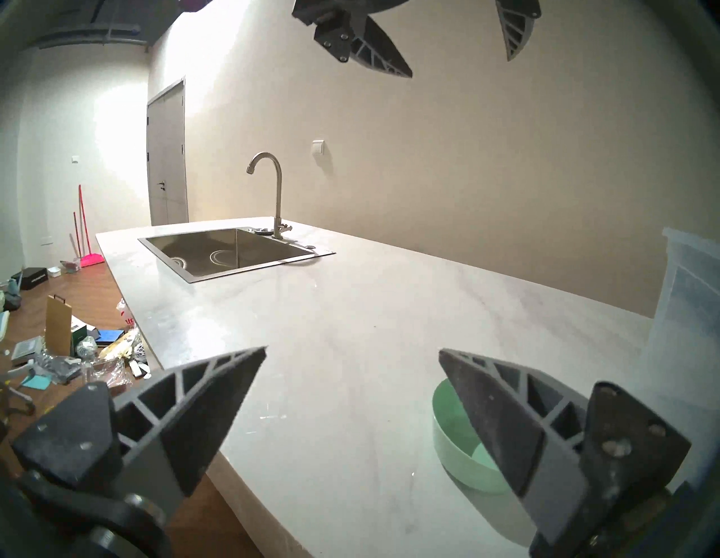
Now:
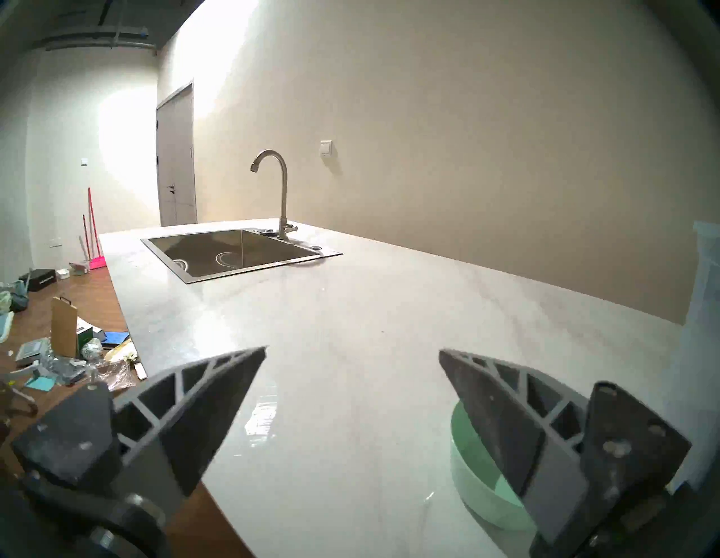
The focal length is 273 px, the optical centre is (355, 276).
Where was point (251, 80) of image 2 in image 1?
[244, 79]
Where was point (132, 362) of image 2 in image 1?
[126, 360]
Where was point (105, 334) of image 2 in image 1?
[99, 332]
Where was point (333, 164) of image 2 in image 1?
[325, 163]
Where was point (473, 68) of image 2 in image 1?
[462, 72]
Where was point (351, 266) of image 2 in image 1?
[345, 265]
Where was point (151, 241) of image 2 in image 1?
[149, 240]
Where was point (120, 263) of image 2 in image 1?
[121, 263]
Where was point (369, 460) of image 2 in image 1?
[364, 436]
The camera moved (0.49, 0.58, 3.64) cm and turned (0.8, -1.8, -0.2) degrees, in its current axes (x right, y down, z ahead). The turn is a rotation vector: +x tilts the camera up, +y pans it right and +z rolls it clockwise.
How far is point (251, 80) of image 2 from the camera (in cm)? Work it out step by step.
In image 1: (244, 79)
Lens distortion: too large to triangulate
Depth by eye: about 176.4 cm
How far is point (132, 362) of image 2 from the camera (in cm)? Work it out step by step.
In image 1: (126, 360)
Lens distortion: too large to triangulate
Depth by eye: about 146.0 cm
